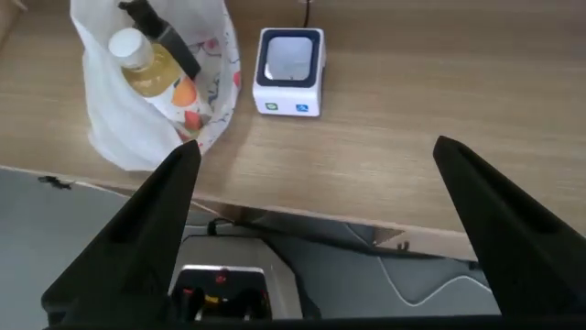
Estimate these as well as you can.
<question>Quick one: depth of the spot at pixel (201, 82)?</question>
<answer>45 cm</answer>
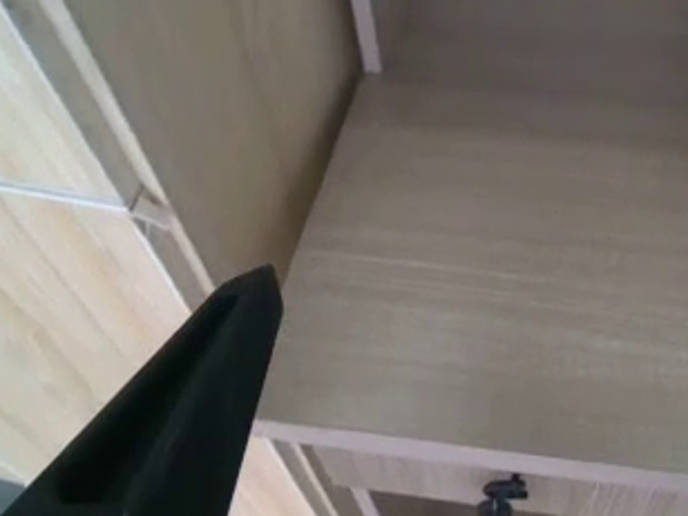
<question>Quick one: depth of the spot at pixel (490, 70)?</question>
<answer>60 cm</answer>
